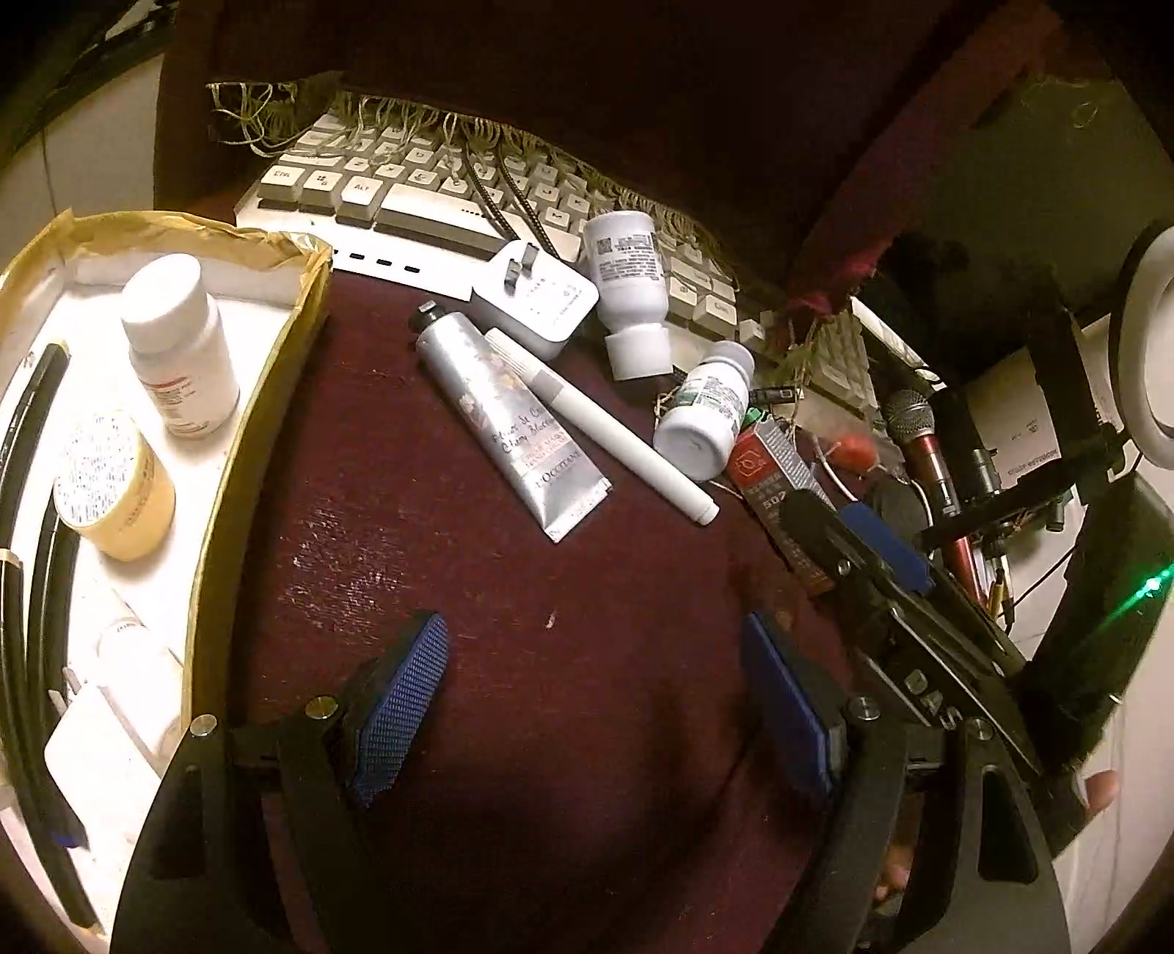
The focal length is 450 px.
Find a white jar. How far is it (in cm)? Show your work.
Location: (698, 428)
Edge pixels: (676, 391), (741, 424)
Size in the image = √((741 - 676)² + (424 - 391)²) = 73 px
Physical size ≈ 3.4 cm
Depth = focal length × physical size / size in the image = 450 × 3.4 / 73 = 21.0 cm
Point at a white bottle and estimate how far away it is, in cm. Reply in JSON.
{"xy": [625, 269], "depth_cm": 18.7}
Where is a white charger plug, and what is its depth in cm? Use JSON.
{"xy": [527, 293], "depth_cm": 18.4}
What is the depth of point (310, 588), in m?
0.129
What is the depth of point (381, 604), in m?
0.137
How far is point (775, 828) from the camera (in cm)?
16.0
